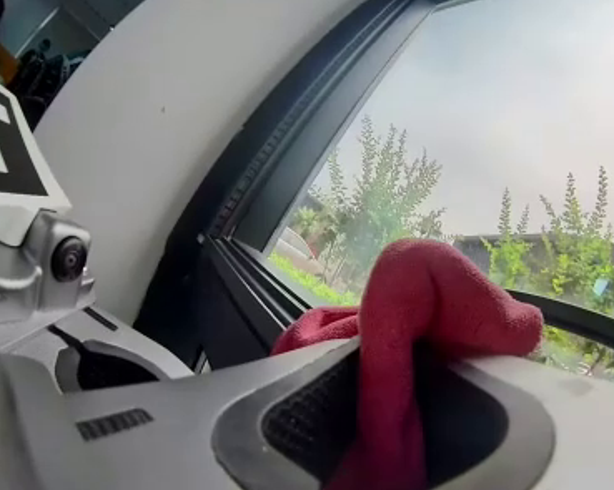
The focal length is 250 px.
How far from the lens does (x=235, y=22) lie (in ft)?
1.036

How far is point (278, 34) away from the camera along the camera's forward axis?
0.352m

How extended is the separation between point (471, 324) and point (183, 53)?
17.51 inches

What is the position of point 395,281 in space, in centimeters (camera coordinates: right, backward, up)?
(3.2, -9.0, -1.4)

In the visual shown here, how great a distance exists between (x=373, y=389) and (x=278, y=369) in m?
0.036

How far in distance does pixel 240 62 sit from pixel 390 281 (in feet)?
1.354

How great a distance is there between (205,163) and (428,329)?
379 mm

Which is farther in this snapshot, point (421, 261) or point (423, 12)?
point (423, 12)

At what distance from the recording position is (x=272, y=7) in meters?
0.327

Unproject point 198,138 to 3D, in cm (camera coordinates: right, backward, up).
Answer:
(-16.4, -35.7, 14.9)

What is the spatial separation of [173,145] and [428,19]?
0.628 m

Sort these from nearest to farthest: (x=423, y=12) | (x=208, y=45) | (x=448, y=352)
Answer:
1. (x=448, y=352)
2. (x=208, y=45)
3. (x=423, y=12)

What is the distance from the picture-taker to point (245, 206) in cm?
37.6

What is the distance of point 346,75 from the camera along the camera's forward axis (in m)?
0.386

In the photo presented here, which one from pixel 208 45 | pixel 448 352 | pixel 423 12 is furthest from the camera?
pixel 423 12

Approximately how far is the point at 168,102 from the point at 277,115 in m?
0.161

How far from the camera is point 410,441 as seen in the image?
0.263 feet

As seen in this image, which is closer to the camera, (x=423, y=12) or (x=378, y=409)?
(x=378, y=409)

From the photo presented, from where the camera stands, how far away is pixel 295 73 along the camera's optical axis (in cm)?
38.5

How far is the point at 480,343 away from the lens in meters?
0.076

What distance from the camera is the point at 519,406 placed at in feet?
0.135

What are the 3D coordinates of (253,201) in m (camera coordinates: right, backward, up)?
(-0.080, -0.380, 0.063)

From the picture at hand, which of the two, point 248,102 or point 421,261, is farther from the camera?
point 248,102
